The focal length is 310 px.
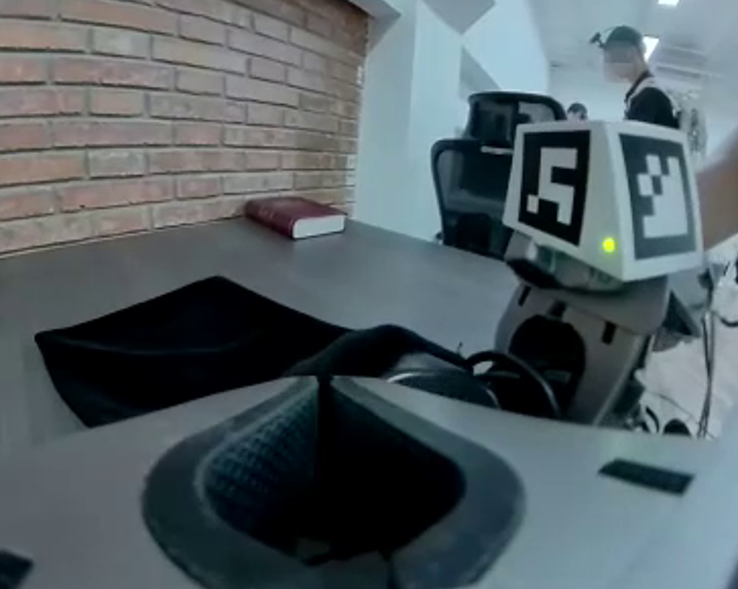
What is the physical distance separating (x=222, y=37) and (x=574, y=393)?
2.644 ft

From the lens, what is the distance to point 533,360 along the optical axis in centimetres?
19.6

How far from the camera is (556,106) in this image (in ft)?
2.170

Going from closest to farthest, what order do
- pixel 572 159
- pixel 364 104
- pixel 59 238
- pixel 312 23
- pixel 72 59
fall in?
pixel 572 159
pixel 72 59
pixel 59 238
pixel 312 23
pixel 364 104

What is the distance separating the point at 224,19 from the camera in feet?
1.465

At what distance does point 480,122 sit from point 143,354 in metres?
0.962

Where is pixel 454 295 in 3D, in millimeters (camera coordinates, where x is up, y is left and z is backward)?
(-3, -129, -468)

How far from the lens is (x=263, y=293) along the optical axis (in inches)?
15.53

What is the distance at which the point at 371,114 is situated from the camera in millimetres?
927

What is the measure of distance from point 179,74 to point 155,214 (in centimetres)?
30.6

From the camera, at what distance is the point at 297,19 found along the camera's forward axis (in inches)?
23.19

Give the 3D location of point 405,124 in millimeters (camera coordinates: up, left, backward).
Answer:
(536, -133, -885)

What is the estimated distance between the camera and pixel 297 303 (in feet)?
1.264

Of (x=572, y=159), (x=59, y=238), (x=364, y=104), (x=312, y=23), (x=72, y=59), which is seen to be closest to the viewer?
(x=572, y=159)

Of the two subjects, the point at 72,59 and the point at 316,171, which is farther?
the point at 316,171

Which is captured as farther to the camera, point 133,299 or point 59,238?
point 59,238

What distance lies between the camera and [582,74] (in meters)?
3.231

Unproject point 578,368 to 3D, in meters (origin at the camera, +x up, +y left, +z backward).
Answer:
(-0.044, -0.113, -0.157)

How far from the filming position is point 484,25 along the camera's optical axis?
46.99 inches

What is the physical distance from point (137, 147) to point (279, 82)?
0.407 m

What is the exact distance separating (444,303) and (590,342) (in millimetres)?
293

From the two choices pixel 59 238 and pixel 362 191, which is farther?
pixel 362 191

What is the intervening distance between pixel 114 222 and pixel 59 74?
301mm
